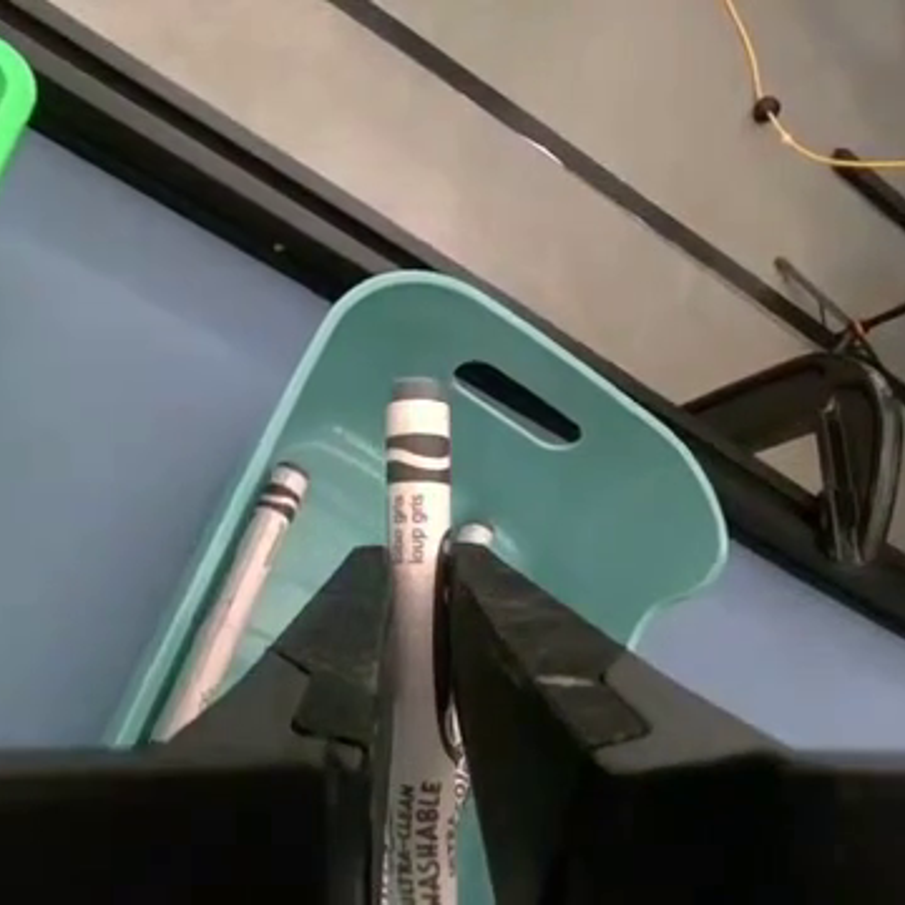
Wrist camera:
**Question:** In a mirror-image copy of this photo, is the white crayon at pixel (252, 579) to the right or left of the grey crayon at pixel (413, 478)?
**Answer:** right

**Question:** If I want a cropped picture showing the white crayon at pixel (252, 579) without the grey crayon at pixel (413, 478), should I cut from the left or right side?
**Answer:** right

